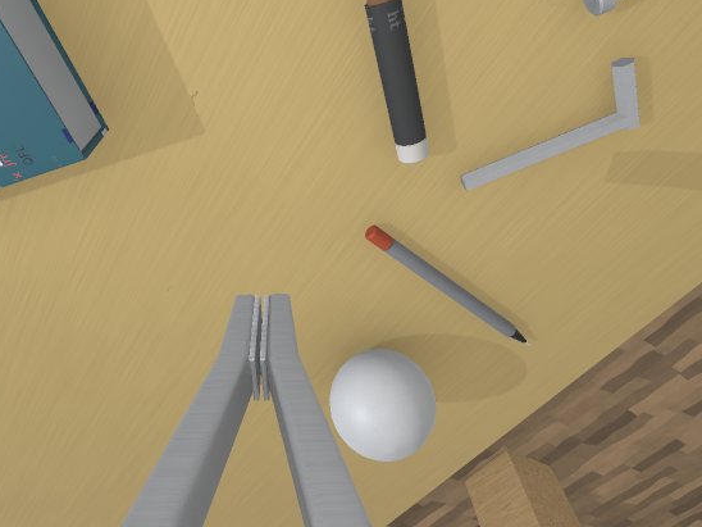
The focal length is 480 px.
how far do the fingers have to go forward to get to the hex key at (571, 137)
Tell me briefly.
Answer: 10.3 cm ahead.
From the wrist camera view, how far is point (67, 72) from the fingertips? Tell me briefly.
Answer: About 13.3 cm.
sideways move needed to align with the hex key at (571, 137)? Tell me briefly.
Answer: 12.7 cm right, roughly.
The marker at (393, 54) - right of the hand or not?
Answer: yep
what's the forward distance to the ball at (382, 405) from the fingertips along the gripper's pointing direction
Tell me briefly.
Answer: Approximately 6.0 cm.
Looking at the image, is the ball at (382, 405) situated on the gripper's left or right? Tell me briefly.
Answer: Looks like right.
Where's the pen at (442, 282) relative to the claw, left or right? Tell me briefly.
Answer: Going by the photo, right.
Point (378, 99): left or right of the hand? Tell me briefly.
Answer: Right, I think.
